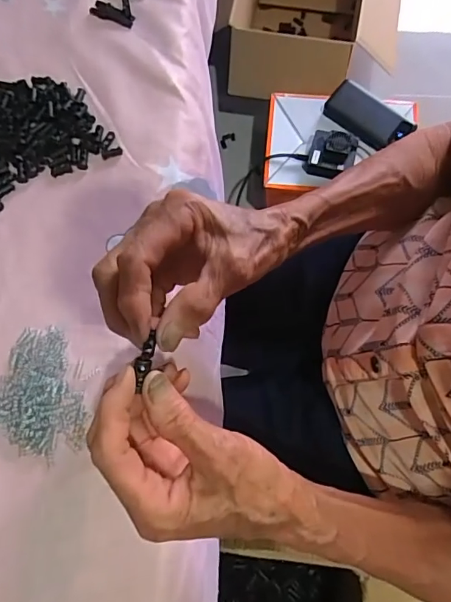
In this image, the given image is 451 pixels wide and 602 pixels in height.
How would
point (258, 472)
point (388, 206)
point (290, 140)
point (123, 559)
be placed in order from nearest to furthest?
point (258, 472) < point (123, 559) < point (388, 206) < point (290, 140)

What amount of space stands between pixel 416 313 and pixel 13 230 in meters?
0.320

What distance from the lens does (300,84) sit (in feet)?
2.932

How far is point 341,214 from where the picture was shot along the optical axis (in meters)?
0.351

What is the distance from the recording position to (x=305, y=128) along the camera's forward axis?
0.842 m

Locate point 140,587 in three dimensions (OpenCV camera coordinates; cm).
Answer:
(-5.5, 18.8, 32.4)

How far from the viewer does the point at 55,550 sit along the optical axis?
12.90 inches

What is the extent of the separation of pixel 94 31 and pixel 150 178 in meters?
0.155

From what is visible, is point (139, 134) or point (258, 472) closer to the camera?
point (258, 472)

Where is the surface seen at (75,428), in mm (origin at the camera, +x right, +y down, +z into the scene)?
(-104, 89, 347)

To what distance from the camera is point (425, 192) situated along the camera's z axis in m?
0.389

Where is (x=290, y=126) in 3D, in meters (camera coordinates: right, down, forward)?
(0.120, -0.319, 0.841)

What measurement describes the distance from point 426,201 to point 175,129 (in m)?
0.225

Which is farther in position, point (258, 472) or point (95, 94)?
point (95, 94)

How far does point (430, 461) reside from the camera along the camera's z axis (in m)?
0.352

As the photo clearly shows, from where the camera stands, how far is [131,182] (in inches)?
15.42

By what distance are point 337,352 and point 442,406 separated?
4.51 inches

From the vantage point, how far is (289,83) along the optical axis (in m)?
0.892

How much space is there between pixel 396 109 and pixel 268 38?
26.8 cm

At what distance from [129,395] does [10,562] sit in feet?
0.577

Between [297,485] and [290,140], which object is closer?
[297,485]

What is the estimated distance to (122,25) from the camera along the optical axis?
0.428m

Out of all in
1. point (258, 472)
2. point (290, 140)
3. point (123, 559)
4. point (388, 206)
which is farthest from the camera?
point (290, 140)
